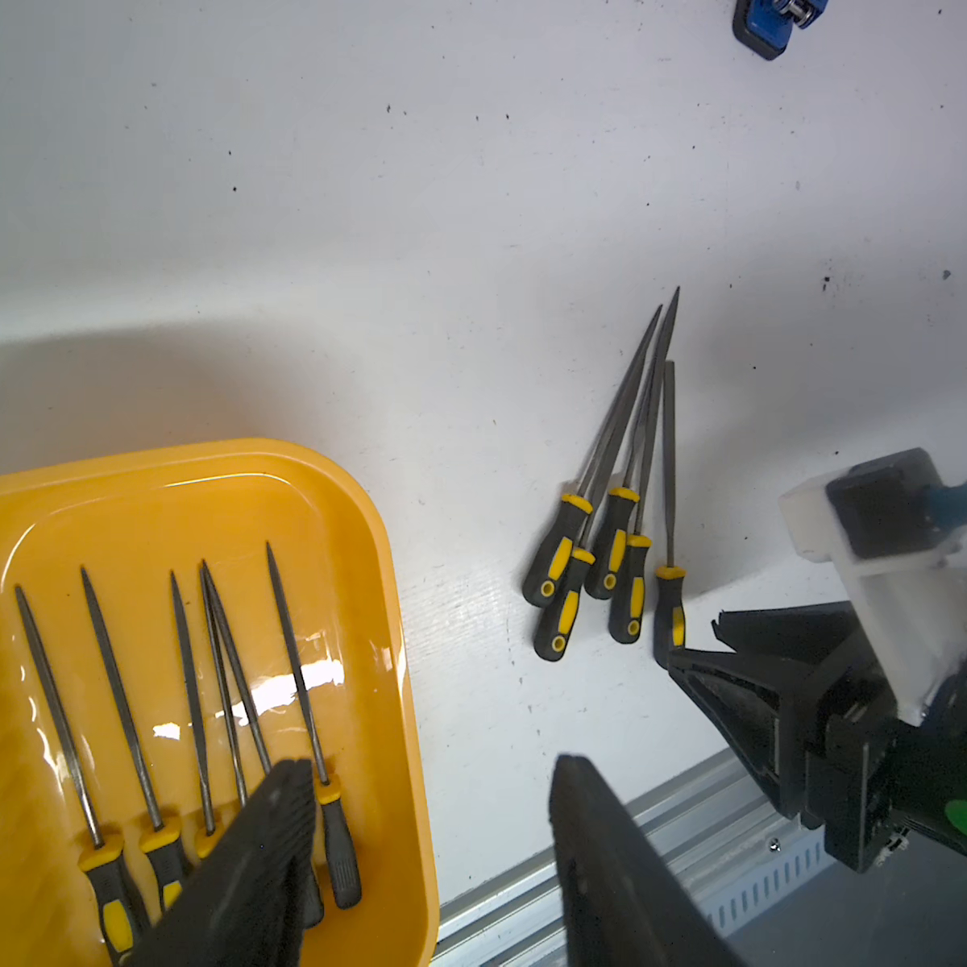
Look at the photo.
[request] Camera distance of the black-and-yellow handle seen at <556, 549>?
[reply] Approx. 30.0 centimeters.
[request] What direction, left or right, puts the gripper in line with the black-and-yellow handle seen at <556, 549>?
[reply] Right.
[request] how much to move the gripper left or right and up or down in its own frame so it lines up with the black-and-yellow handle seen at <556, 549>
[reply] Right by 6.6 centimeters / down by 8.1 centimeters.
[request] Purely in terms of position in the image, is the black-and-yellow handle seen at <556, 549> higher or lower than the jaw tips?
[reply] Higher.
